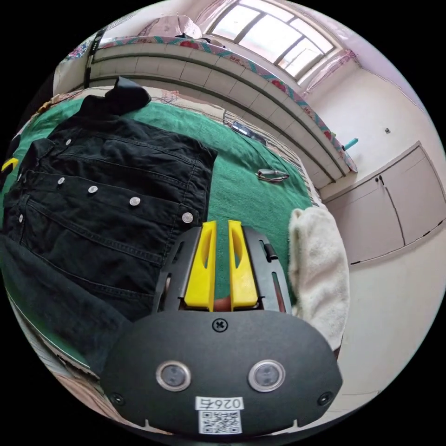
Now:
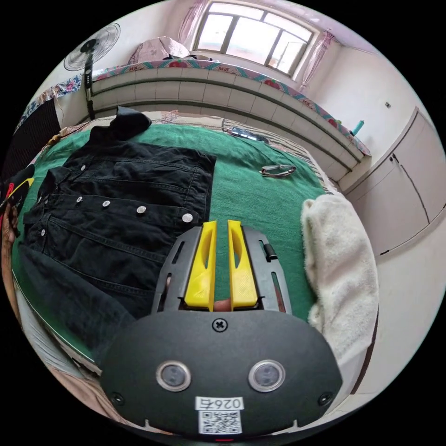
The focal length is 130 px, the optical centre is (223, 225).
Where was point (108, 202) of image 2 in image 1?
[96, 188]
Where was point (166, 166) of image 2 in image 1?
[164, 154]
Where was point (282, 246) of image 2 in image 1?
hidden
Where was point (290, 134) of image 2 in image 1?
[283, 136]
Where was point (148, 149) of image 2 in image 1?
[144, 130]
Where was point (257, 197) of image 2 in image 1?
[252, 200]
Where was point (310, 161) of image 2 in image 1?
[301, 170]
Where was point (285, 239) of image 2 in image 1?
[273, 244]
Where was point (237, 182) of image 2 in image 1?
[235, 182]
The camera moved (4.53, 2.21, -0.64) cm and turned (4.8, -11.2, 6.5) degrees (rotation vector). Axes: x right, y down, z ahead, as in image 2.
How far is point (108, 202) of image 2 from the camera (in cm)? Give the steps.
Match in image 1: (96, 188)
Lens distortion: too large to triangulate
Depth ~ 20.9 cm
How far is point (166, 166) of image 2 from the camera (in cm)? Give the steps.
Match in image 1: (164, 154)
Lens distortion: too large to triangulate
Depth ~ 26.3 cm
